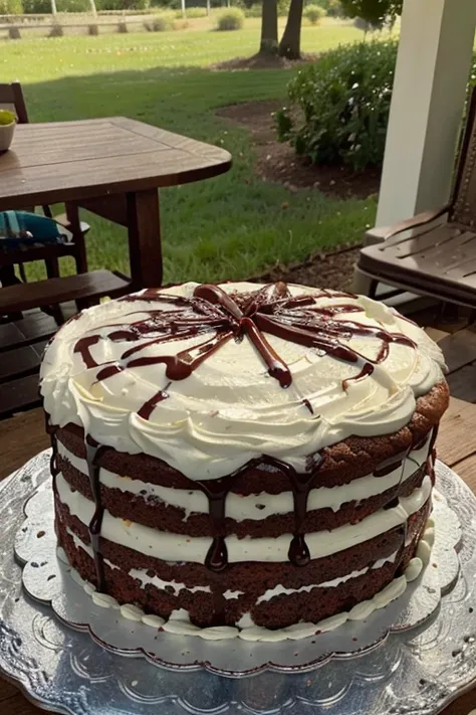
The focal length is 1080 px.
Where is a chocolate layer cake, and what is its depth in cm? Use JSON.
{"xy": [243, 455], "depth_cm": 60.3}
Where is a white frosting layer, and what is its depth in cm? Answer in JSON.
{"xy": [236, 389], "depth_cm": 63.9}
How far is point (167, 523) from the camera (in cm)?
62.9
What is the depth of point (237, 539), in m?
0.627
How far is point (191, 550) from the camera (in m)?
0.630
